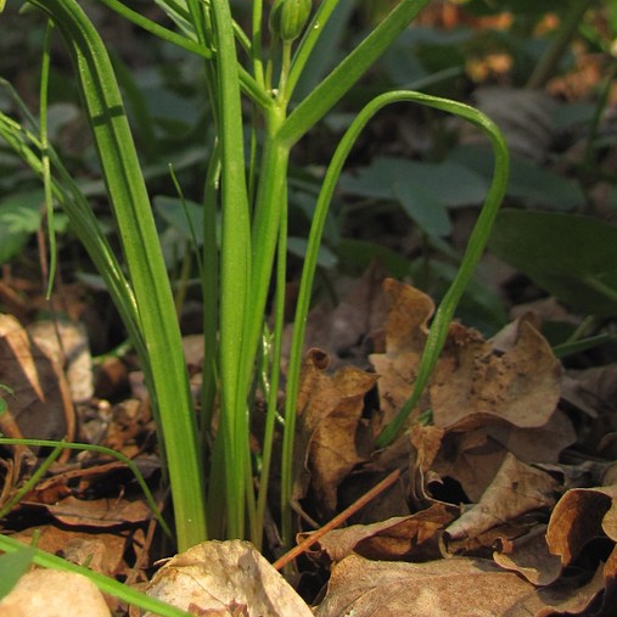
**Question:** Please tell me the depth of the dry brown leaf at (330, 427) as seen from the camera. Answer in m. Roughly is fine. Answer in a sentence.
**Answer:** The dry brown leaf at (330, 427) sits about 0.24 m away.

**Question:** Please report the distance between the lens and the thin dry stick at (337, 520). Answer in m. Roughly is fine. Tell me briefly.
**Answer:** Depth: 0.23 m.

